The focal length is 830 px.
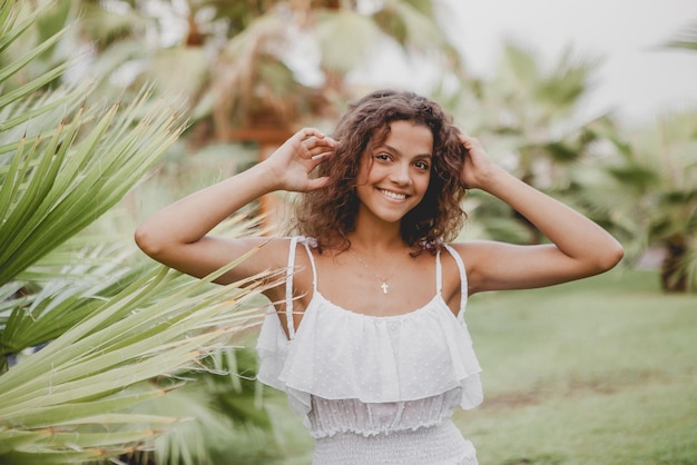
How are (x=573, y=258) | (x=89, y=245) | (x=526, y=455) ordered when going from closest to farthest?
(x=573, y=258) → (x=89, y=245) → (x=526, y=455)

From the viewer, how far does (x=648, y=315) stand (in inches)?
331

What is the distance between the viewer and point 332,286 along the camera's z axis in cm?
222

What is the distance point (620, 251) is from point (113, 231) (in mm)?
2188

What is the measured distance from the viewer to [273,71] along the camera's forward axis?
11.2 m

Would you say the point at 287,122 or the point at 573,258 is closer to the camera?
the point at 573,258

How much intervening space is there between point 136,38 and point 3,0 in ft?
32.5

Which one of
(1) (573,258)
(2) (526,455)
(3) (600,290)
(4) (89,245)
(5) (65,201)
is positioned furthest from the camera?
(3) (600,290)

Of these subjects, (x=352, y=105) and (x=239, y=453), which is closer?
(x=352, y=105)

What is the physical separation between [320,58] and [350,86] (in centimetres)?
58

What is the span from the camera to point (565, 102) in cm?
1166

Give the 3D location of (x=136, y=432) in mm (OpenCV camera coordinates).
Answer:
(-372, 351, 1451)

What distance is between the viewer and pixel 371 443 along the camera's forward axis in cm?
217

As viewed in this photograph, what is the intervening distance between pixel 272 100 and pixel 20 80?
23.4ft

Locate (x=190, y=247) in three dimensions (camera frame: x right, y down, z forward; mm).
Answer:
(-395, 38, 2072)

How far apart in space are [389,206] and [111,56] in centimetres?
434

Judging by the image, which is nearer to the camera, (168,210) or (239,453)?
(168,210)

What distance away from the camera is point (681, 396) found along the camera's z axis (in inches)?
213

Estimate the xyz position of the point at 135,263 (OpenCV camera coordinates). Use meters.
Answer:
(-0.72, 0.10, 2.77)

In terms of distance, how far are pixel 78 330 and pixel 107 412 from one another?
0.33 m

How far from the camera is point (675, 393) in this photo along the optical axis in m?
5.50

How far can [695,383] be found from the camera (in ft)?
18.7

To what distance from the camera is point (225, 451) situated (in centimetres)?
482
